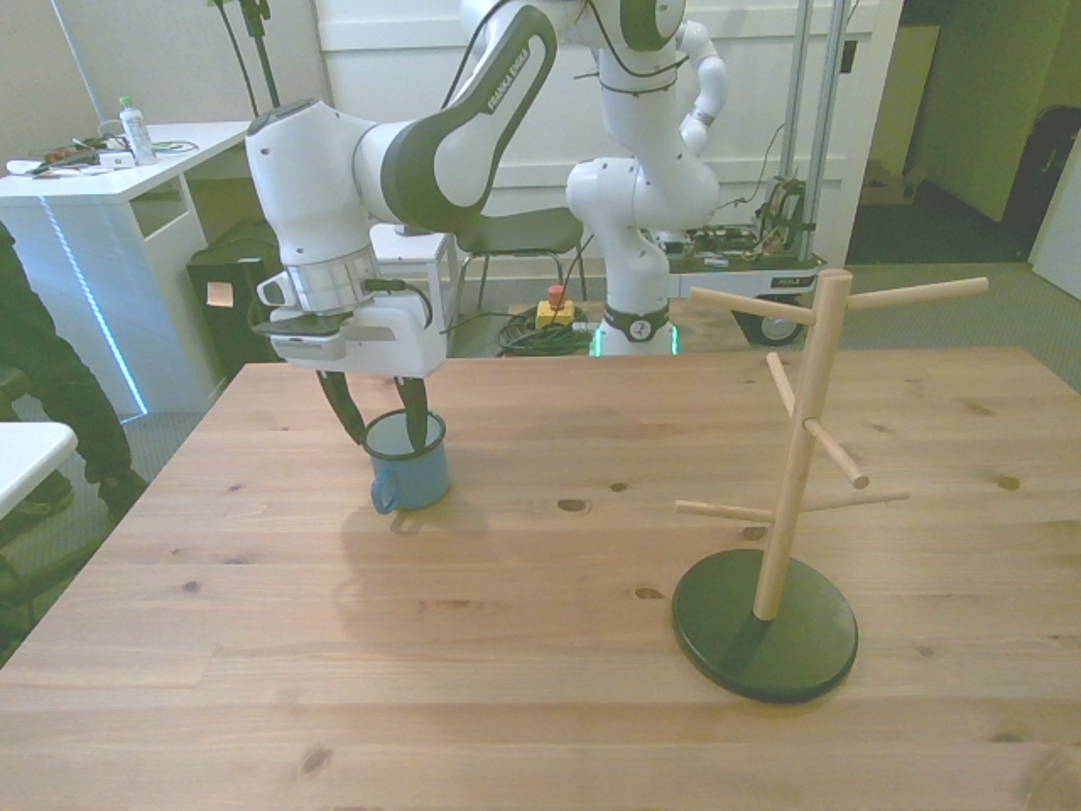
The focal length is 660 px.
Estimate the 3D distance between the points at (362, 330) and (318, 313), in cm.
4.5
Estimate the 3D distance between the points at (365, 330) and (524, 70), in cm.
29.2
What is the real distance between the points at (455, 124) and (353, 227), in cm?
13.4
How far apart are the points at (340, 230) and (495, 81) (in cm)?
19.6
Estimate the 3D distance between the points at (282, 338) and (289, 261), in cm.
12.6
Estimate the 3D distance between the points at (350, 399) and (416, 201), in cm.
26.5
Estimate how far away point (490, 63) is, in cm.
60.7
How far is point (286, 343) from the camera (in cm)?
71.5
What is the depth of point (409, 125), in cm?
58.5
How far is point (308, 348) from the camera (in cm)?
70.3
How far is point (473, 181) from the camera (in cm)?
58.8
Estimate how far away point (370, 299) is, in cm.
64.3
